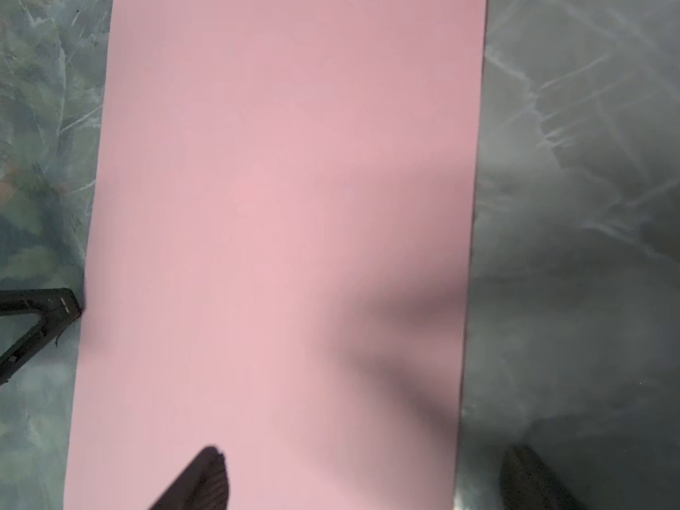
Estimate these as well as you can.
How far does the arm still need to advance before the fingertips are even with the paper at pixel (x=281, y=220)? Still 6.6 cm.
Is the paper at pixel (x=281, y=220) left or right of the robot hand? My answer: left.
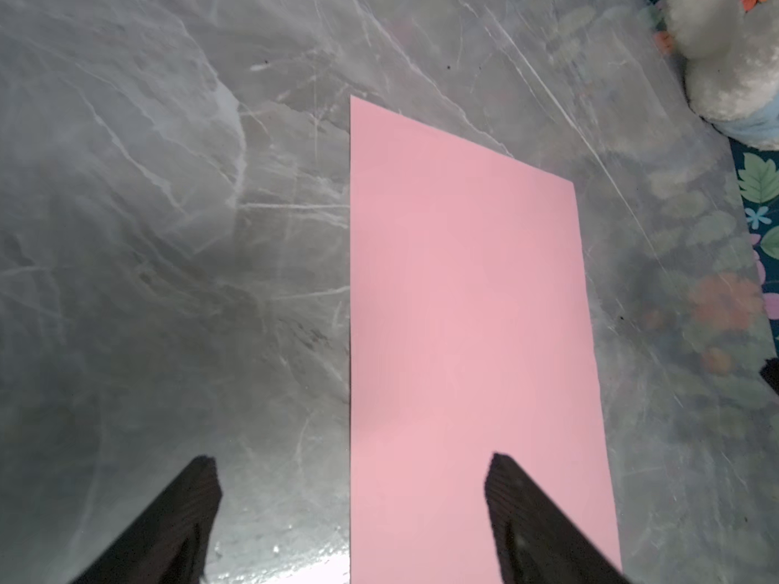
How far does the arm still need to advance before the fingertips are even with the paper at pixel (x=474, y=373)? Still 9.9 cm.
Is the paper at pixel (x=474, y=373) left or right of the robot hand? My answer: right.
